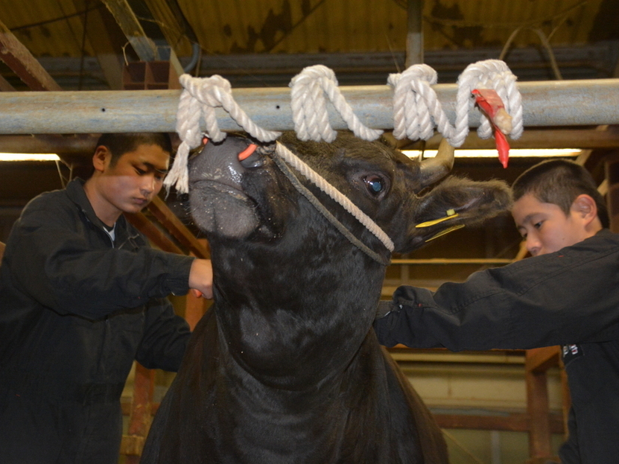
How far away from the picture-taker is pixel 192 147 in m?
1.25

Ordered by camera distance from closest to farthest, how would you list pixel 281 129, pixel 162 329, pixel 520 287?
pixel 281 129
pixel 520 287
pixel 162 329

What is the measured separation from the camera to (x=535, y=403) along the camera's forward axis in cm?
471

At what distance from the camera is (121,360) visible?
2830 millimetres

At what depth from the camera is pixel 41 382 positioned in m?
2.54

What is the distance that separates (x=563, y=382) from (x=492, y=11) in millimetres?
3006

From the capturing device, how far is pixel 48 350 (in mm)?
2603

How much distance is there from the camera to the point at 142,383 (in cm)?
438

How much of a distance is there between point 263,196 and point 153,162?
5.28 feet

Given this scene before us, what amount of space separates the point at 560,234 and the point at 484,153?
1.16 m

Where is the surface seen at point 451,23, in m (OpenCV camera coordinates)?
(0.94, -1.38, 3.99)

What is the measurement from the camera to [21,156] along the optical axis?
3650mm

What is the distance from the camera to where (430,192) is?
2077mm

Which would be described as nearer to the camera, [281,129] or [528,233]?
[281,129]

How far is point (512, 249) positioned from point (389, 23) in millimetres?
4880

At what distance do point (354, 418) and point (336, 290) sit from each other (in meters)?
0.52

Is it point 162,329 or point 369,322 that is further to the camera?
point 162,329

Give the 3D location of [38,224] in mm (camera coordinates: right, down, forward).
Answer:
(-1062, -29, 2330)

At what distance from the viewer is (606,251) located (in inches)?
84.1

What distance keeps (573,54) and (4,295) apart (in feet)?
15.9

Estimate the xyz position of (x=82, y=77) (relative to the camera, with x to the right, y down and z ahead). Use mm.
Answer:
(-2159, -1472, 5663)

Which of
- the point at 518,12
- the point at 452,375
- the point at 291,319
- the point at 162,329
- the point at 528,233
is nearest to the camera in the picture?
the point at 291,319

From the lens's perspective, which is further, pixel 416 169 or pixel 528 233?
pixel 528 233
